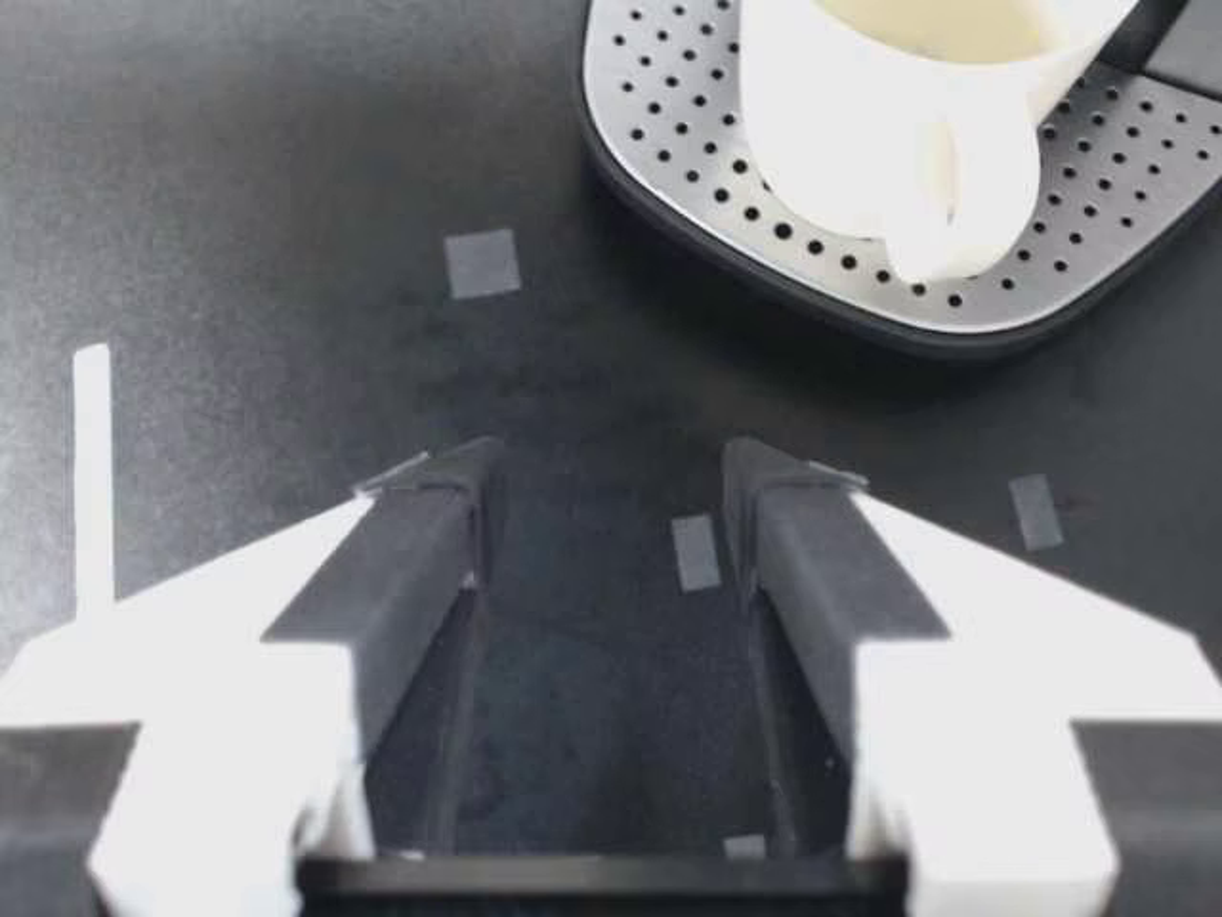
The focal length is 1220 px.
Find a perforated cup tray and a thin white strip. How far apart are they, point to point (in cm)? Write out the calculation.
Perforated cup tray: at (1131, 144), depth ≈ 31.0 cm
Thin white strip: at (694, 533), depth ≈ 31.6 cm
Difference in the image plane ≈ 15.0 cm
Depth difference = 31.6 - 31.0 = 0.6 cm
Distance = sqrt(difference in the image plane^2 + depth difference^2) = sqrt(15.0^2 + 0.6^2) = 15.0 cm
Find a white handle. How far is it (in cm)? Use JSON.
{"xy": [930, 247], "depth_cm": 25.9}
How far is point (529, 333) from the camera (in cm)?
33.2
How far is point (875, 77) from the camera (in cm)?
23.1
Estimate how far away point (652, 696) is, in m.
0.30
